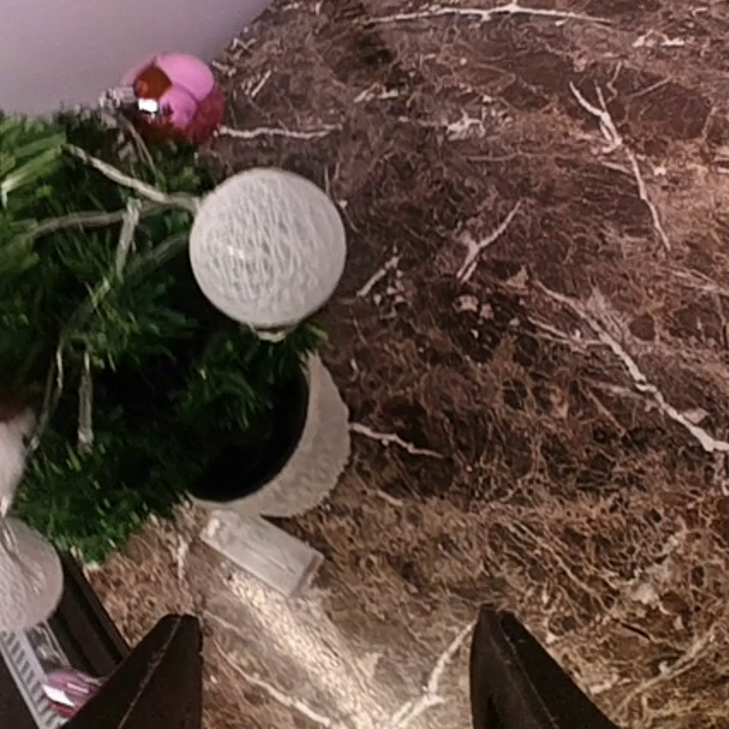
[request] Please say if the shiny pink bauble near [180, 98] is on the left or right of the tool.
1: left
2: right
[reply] 1
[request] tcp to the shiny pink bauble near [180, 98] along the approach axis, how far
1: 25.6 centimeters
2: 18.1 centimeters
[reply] 2
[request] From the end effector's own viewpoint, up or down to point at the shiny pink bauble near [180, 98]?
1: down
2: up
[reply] 2
